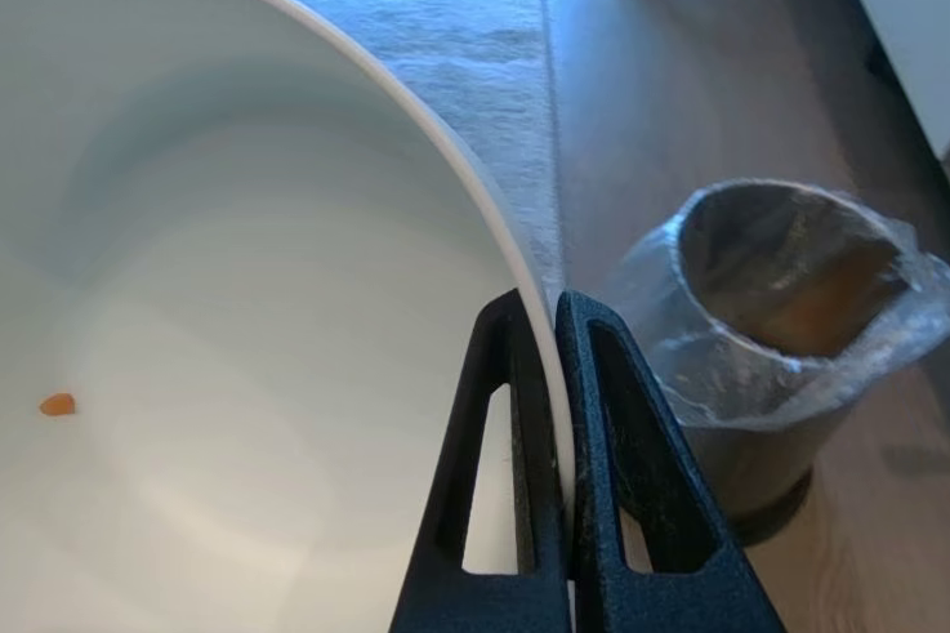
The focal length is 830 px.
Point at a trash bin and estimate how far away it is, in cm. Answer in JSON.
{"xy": [780, 294], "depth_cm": 78.1}
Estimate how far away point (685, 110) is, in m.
1.273
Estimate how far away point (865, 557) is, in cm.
84.0
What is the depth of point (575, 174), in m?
1.182
